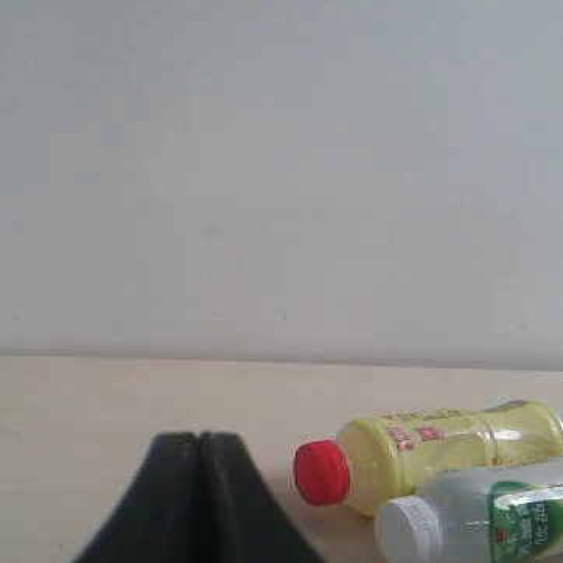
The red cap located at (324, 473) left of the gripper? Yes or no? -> No
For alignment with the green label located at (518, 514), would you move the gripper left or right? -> Right, judging by the image.
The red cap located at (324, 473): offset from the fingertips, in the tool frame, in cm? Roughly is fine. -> Move the gripper 8 centimetres right, 21 centimetres down and 32 centimetres forward.
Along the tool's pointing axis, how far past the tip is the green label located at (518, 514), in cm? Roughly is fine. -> About 27 centimetres, forward only.
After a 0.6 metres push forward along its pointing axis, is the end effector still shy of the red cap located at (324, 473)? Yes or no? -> No
